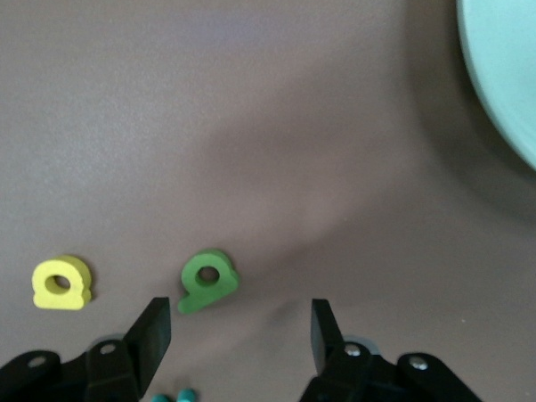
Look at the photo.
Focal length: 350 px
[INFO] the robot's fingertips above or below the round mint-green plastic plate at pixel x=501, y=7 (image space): Below.
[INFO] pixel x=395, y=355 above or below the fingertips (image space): Below.
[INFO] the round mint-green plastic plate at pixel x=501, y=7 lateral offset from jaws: 4.4 in to the right.
